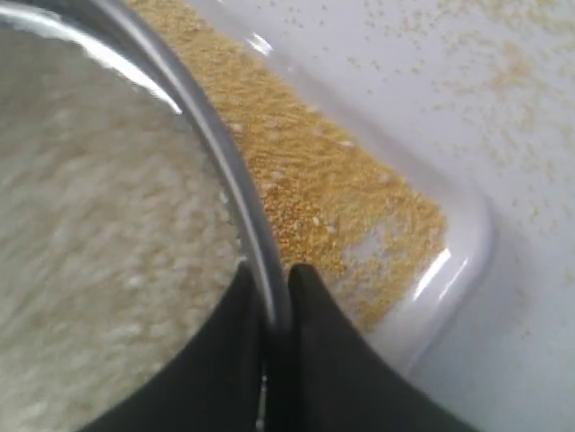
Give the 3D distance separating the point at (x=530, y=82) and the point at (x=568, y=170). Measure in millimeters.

38

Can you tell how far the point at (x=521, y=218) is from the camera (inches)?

7.7

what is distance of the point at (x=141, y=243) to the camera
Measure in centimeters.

13.6

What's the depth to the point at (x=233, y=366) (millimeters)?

81

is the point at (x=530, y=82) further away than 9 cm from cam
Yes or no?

Yes

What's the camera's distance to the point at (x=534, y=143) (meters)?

0.198

